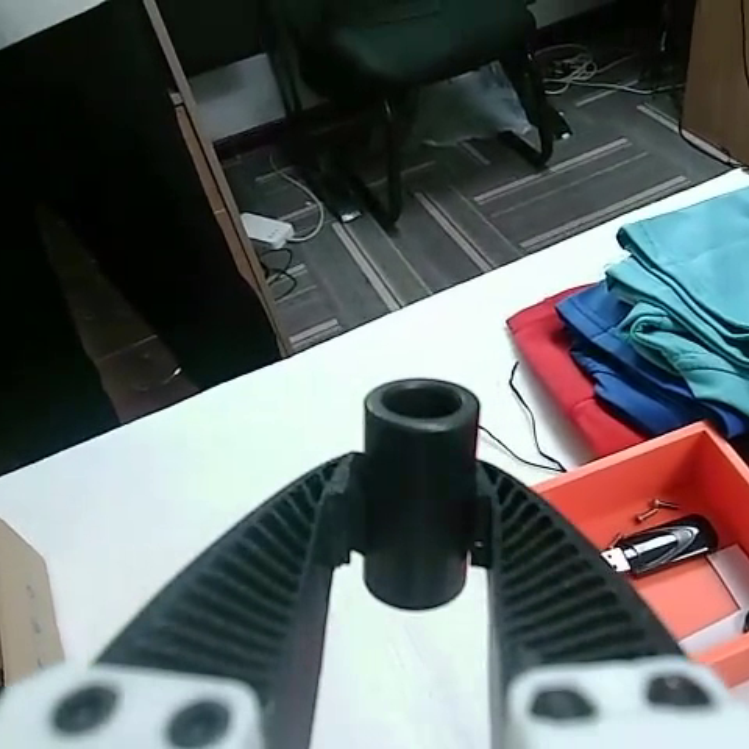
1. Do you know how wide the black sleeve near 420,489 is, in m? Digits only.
0.020
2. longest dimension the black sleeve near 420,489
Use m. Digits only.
0.044
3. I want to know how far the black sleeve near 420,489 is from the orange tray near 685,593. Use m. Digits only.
0.264
